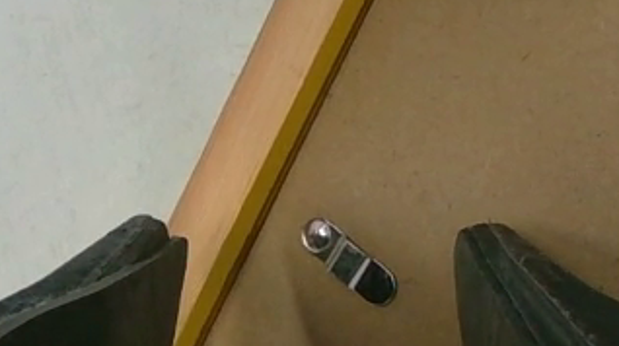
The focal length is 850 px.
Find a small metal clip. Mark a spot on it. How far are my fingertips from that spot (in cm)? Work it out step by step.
Where the fingertips would meet: pixel (312, 240), depth ≈ 14.9 cm
Small metal clip: pixel (357, 269), depth ≈ 16.4 cm
Ahead = object depth - fingertip depth = 16.4 - 14.9 = 1.5 cm
Right of the fingertips ≈ 0.8 cm
Down from the fingertips ≈ 0.8 cm
Total distance = sqrt(ahead^2 + right^2 + down^2) = sqrt(1.5^2 + 0.8^2 + 0.8^2) = 1.9 cm
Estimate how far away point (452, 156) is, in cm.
15.9
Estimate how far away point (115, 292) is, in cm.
11.0
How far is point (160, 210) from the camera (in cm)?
20.3
